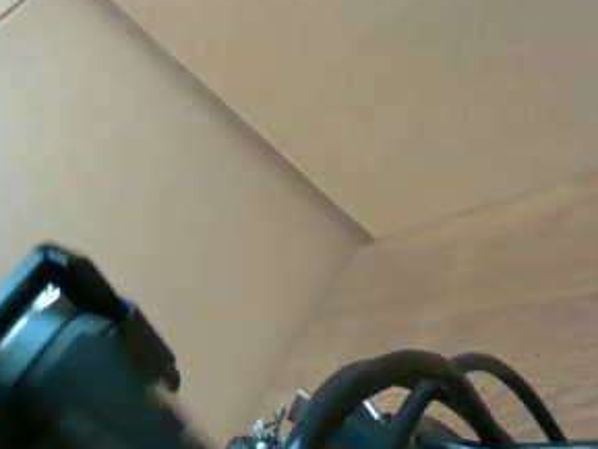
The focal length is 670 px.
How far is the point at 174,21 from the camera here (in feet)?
3.108

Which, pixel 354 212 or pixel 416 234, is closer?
pixel 416 234

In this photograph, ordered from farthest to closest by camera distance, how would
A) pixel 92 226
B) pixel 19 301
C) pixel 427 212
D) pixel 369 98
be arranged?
pixel 92 226
pixel 427 212
pixel 369 98
pixel 19 301

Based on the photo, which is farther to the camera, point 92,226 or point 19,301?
point 92,226

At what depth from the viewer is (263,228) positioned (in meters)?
1.094

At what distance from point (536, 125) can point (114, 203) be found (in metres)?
0.626

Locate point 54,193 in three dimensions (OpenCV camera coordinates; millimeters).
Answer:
(-361, -46, 994)

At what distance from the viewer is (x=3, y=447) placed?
5.13 inches

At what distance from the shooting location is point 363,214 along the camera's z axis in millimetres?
1041

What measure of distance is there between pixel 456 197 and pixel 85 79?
1.930 feet

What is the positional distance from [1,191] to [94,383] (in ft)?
3.046

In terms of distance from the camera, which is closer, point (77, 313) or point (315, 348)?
point (77, 313)

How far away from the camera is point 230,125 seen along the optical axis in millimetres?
1106

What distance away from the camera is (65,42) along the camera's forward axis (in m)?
1.034

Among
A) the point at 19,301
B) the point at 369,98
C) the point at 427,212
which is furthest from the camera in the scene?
the point at 427,212

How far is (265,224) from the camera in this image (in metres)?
1.096

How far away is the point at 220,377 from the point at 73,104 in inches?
18.60

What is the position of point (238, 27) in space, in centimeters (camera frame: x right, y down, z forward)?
(-7.7, -25.2, 86.4)

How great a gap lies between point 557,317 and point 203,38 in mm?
610

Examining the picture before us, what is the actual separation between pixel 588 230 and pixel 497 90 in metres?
0.166

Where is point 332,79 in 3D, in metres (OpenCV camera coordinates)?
(0.041, -0.177, 0.825)

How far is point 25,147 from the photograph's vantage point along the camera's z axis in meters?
0.991

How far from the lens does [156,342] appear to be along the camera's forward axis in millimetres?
185
